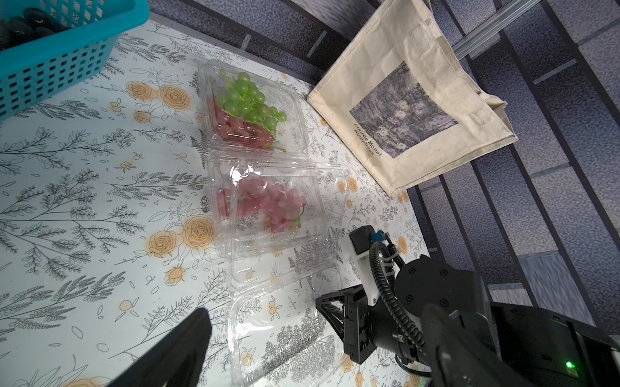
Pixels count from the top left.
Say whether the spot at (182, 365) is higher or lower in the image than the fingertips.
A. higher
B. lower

B. lower

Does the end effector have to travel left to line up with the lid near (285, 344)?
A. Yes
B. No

A. Yes

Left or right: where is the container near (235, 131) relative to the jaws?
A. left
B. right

A. left

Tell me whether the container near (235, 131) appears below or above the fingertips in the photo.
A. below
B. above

B. above

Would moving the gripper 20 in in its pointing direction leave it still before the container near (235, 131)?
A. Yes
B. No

B. No

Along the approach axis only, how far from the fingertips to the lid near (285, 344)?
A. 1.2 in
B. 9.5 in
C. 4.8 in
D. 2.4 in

C. 4.8 in

